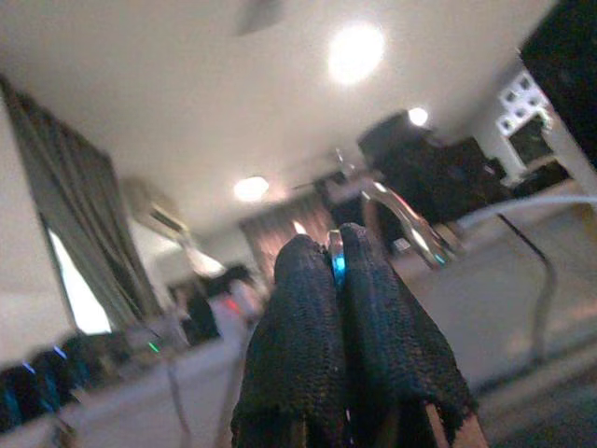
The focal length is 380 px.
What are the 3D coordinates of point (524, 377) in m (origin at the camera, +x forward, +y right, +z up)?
(0.549, 0.334, -0.221)

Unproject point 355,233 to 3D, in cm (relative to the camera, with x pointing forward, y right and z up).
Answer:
(8.7, 1.3, -0.2)

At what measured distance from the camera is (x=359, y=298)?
7.0 centimetres

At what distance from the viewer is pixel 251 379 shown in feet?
0.202

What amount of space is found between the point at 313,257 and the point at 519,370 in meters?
0.619

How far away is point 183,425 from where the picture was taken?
1.750 feet

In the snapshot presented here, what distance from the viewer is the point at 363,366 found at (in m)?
0.062

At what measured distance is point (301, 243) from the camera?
0.085 meters

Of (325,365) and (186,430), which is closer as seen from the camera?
(325,365)

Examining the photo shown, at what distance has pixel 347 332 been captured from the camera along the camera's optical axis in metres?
0.068

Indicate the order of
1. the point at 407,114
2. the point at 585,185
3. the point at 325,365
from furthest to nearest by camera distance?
the point at 407,114 → the point at 585,185 → the point at 325,365

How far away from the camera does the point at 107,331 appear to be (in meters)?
0.741

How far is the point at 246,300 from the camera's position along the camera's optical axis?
594mm

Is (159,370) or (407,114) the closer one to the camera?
(159,370)

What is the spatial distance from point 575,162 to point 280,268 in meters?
0.597

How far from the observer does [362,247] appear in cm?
8.2

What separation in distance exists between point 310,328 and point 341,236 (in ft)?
0.097

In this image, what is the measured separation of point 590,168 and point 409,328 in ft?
1.924

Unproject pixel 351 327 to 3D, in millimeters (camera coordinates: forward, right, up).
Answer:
(68, 10, -18)

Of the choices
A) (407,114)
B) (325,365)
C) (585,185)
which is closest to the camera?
(325,365)

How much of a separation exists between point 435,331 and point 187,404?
22.06 inches

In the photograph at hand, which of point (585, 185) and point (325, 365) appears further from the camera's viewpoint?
point (585, 185)
